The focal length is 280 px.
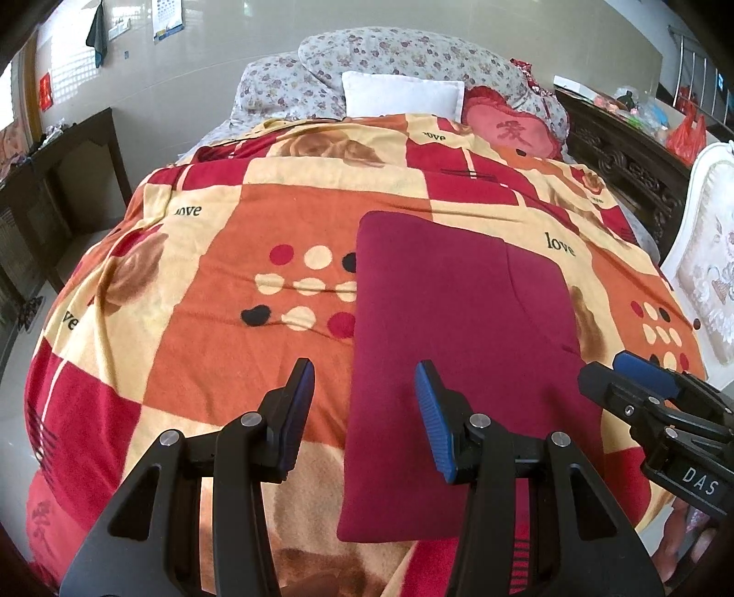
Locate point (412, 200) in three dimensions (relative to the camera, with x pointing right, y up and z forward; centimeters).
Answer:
(6.3, 12.8, 34.4)

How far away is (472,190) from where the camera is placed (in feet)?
1.135

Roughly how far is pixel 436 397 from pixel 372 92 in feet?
3.050

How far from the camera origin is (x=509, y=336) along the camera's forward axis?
0.176m

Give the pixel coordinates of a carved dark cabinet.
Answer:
(629, 161)

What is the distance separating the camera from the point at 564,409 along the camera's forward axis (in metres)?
0.141

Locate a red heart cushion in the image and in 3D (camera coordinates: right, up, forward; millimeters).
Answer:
[509, 129], at (502, 582, 738)

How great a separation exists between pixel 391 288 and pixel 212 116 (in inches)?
56.25

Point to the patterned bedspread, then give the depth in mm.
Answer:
[220,285], 264 mm

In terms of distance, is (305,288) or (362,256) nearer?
(362,256)

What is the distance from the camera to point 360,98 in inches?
28.62

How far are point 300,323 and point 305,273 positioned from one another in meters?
0.065

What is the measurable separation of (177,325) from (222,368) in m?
0.069

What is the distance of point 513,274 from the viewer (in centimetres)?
21.4

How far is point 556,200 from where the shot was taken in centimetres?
44.2

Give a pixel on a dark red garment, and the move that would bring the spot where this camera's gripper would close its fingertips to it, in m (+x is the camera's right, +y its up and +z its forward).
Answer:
(454, 349), offset (0.059, 0.003, 0.040)

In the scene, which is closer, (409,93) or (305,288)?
(305,288)

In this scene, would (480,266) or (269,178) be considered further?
(269,178)

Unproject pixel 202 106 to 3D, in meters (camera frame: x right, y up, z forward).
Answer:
(-0.785, 0.943, 0.970)

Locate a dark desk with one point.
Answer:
(119, 157)

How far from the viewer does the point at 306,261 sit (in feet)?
0.977

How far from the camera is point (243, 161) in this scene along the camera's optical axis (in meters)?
0.363
